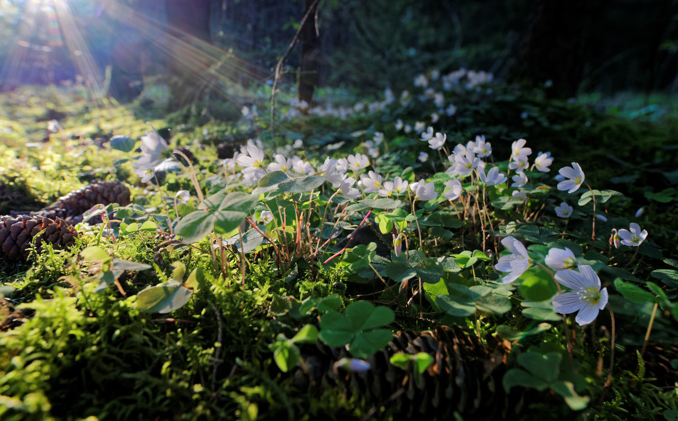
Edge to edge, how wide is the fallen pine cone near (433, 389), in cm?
3.6cm
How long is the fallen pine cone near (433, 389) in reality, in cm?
9.4cm
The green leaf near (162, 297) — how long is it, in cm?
2.5cm
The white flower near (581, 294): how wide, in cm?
2.4cm
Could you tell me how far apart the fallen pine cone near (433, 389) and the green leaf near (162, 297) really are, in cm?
12.7cm
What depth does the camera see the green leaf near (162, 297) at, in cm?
17.7cm
